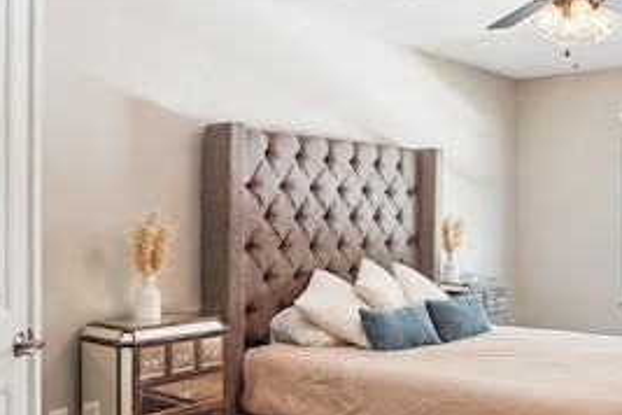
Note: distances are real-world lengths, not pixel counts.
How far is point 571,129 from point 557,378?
3632 mm

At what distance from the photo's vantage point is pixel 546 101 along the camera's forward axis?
20.8 feet

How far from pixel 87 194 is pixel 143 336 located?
2.44ft

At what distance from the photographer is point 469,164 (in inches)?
235

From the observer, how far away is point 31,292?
221 centimetres

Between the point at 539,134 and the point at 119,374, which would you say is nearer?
the point at 119,374

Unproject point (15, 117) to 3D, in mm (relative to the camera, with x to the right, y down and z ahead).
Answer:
(-755, -233, 2142)

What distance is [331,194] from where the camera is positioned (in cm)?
457

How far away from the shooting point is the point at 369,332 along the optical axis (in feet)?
12.6

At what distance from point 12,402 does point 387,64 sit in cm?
375

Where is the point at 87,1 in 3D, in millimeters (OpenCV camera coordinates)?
(-993, -943, 3702)

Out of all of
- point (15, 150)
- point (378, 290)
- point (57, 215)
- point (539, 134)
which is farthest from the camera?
point (539, 134)

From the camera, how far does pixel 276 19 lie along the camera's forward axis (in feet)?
14.9

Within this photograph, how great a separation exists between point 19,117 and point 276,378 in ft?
6.60

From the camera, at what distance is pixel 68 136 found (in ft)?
11.8

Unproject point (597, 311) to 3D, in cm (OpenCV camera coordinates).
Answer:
(238, 86, 593)

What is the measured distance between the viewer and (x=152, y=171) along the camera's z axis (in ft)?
12.9

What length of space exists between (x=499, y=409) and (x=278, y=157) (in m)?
1.99

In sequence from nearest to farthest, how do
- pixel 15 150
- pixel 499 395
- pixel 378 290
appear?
1. pixel 15 150
2. pixel 499 395
3. pixel 378 290

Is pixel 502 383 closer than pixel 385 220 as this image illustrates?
Yes

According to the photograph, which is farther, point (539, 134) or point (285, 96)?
point (539, 134)

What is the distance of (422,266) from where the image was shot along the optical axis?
515 centimetres

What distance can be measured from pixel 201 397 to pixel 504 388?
142 cm
